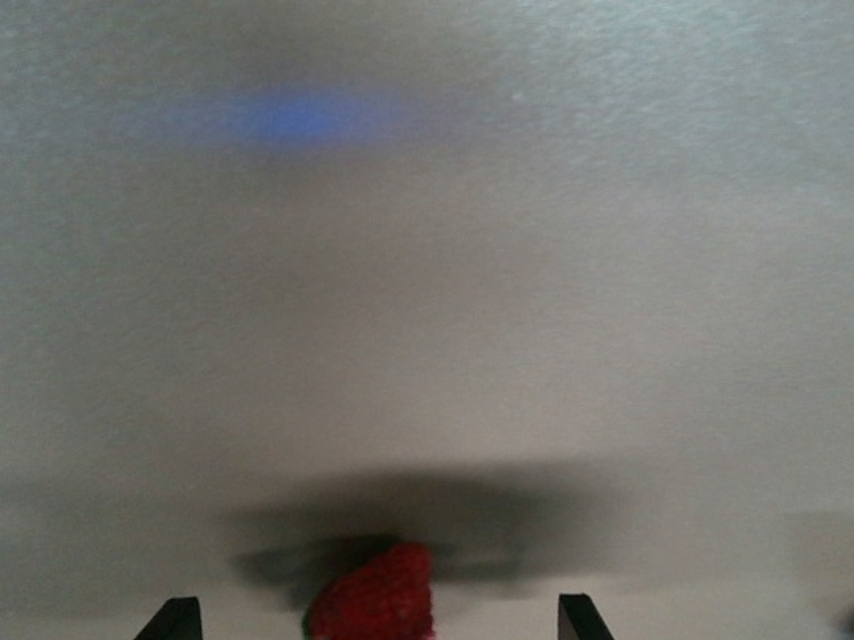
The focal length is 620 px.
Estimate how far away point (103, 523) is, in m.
0.15
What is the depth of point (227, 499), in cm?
15.1
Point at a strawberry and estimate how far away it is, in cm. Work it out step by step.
Location: (372, 623)
Opposite edges: (304, 624), (434, 617)
Span in pixels = √((434 − 304)² + (624 − 617)²) = 130 px
Physical span ≈ 3.2 cm
Depth = focal length × physical span / span in pixels = 620 × 3.2 / 130 = 15.3 cm
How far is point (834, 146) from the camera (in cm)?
11.6
